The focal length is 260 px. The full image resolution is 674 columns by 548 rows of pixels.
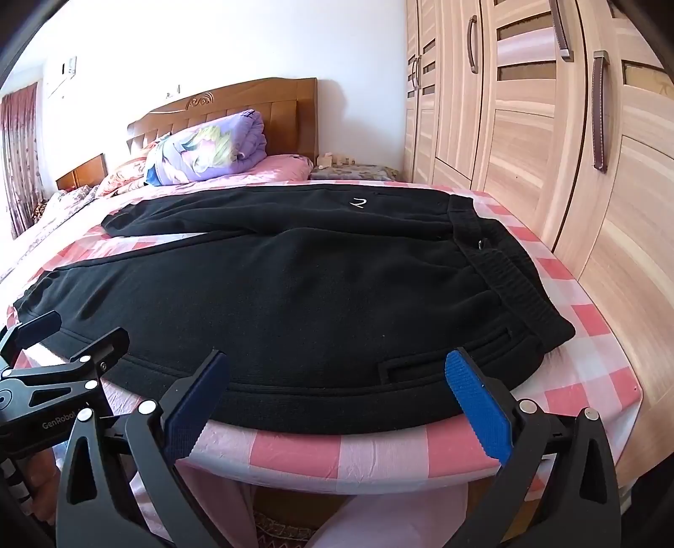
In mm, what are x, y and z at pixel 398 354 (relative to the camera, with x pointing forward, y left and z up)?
(204, -50, -61)

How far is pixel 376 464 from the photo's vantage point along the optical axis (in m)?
0.14

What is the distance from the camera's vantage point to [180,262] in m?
0.33

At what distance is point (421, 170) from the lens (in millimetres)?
1207

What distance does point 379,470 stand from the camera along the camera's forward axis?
0.13 m

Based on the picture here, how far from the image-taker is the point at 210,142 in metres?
1.09

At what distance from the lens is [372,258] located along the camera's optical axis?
1.052ft

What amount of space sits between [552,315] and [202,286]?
403mm

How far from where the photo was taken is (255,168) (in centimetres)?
127.9

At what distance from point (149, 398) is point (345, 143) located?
6.147 ft

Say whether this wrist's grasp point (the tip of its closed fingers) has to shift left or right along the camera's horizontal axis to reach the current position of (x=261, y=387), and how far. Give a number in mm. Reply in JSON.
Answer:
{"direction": "left", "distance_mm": 58}

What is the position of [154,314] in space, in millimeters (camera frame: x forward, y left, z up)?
(241, 207, -39)

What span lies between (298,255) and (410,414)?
0.750 ft

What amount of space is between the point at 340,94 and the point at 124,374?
1.90 metres

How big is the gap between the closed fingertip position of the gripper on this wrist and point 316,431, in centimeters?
7.0

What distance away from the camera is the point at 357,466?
0.14 meters

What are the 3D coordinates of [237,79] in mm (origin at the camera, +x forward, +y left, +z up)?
(1393, 731, 1484)

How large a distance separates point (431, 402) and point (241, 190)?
0.58 meters

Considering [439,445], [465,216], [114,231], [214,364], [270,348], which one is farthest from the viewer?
[114,231]

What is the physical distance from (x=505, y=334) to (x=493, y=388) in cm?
17.5

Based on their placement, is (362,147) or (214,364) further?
(362,147)

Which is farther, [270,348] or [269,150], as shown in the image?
[269,150]

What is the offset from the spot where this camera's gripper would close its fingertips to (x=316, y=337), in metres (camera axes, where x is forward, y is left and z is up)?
(0.093, 0.019, -0.013)

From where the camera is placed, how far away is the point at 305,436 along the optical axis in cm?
15.1

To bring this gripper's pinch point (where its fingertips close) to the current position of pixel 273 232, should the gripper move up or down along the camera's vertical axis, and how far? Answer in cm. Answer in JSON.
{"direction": "up", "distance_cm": 11.0}

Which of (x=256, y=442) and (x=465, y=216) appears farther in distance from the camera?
(x=465, y=216)

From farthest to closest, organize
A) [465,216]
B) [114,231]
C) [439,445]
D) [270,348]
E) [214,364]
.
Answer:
1. [114,231]
2. [465,216]
3. [270,348]
4. [439,445]
5. [214,364]
